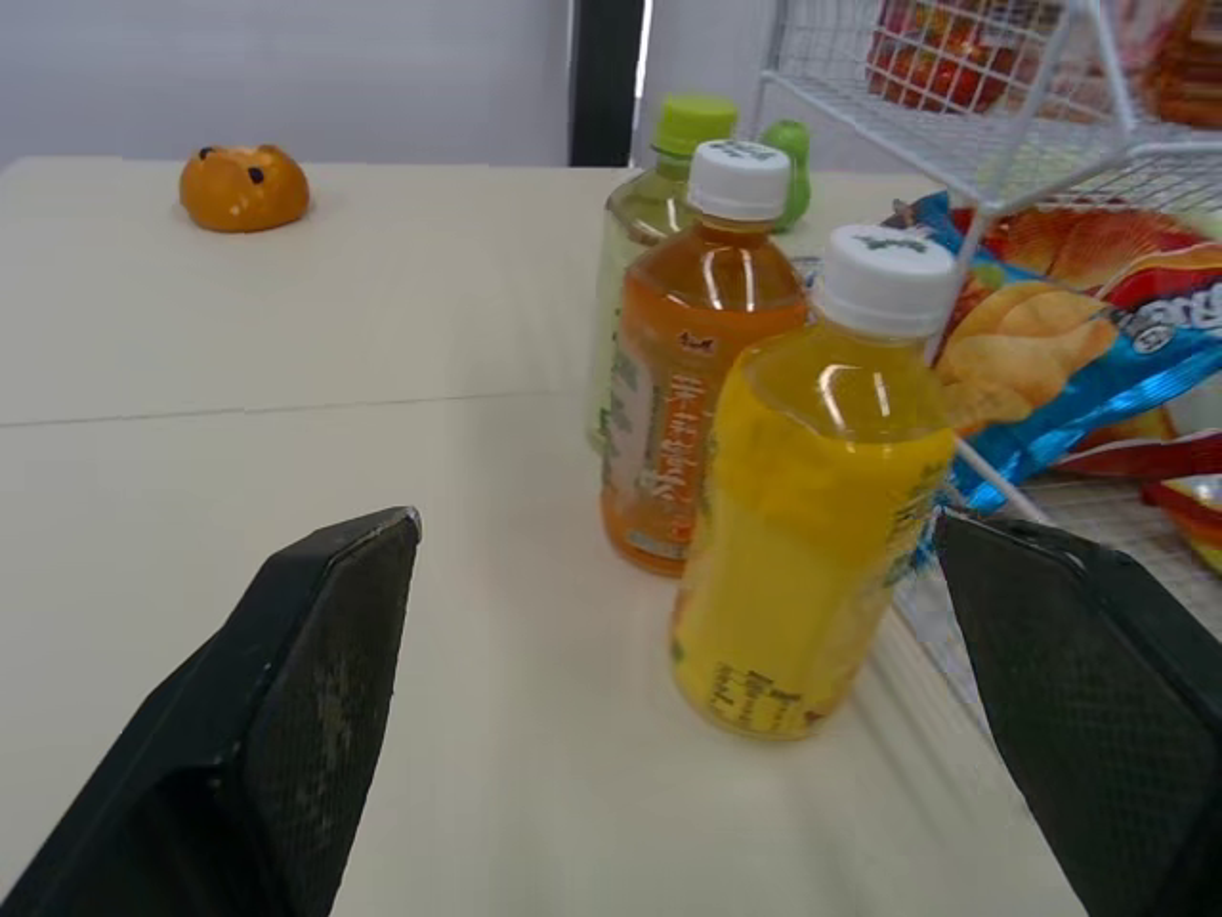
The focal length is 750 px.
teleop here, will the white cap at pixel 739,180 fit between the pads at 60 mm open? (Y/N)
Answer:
Y
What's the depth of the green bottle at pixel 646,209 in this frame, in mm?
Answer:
about 284 mm
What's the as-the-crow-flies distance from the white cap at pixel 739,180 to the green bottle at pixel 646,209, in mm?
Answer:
about 75 mm
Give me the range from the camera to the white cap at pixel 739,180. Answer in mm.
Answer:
about 215 mm
